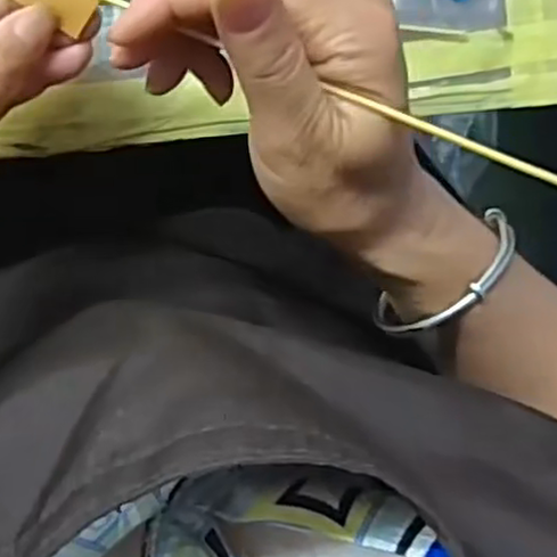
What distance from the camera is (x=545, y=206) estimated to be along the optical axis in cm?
118.8

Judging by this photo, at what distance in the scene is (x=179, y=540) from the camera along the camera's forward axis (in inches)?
8.29

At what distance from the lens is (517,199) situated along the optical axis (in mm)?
1207

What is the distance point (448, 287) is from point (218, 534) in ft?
0.40

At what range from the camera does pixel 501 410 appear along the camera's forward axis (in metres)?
0.26

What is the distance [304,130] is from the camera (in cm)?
22.0

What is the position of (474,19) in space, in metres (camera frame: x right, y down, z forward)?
(0.087, -0.119, 0.353)

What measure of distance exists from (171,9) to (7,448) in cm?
12.9

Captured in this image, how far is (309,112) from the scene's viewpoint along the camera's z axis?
21.7 cm

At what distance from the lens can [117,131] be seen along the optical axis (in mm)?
320

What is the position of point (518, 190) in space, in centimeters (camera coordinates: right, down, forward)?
(34.2, -13.7, 118.8)

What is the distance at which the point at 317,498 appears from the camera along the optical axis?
214mm

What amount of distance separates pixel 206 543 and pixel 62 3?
0.578ft

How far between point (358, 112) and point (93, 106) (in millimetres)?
132

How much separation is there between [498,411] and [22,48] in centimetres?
18.9

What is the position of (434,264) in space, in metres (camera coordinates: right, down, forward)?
(0.051, -0.007, 0.276)

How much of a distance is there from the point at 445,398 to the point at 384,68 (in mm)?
103

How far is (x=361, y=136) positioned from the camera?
0.23m
